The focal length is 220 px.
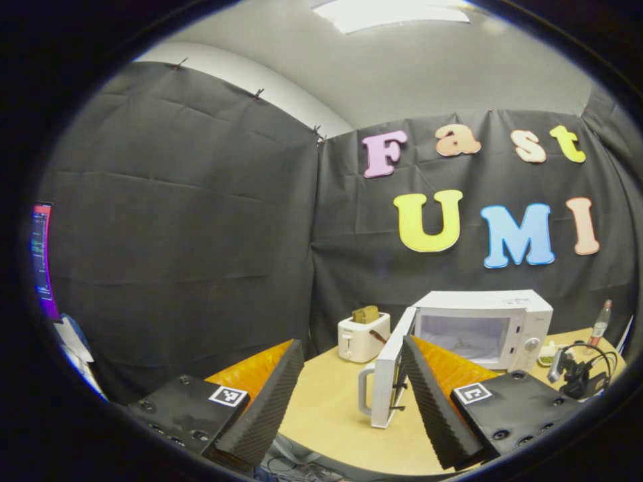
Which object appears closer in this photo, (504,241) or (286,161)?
(504,241)

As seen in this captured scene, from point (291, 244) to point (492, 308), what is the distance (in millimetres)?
961

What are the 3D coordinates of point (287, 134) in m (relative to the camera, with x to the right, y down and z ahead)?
(-0.246, -0.795, 1.243)

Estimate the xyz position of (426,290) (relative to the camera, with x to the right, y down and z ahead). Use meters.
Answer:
(0.487, 0.266, 0.886)

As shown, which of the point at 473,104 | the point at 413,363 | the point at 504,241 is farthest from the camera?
the point at 473,104

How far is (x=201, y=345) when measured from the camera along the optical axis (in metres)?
0.660

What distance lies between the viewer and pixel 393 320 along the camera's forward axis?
37.22 inches

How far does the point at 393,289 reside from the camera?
0.975 m

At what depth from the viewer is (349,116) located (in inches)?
104.66

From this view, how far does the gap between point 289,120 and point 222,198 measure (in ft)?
2.838

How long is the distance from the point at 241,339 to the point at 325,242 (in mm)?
737

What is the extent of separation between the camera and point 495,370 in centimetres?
36.1

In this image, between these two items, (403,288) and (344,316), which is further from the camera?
(344,316)

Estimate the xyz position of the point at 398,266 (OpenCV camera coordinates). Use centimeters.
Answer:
(36.9, 14.2, 98.1)

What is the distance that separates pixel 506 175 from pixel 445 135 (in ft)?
1.405

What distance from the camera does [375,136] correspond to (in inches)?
47.57

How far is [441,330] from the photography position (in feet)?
1.904

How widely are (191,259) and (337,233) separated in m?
0.771

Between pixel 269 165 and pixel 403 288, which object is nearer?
pixel 403 288

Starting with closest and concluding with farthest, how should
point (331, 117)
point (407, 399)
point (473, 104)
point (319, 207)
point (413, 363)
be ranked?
point (413, 363) < point (407, 399) < point (319, 207) < point (473, 104) < point (331, 117)

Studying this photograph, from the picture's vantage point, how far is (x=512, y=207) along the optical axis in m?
0.689

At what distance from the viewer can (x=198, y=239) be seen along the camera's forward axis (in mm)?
753

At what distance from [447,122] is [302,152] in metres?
0.959
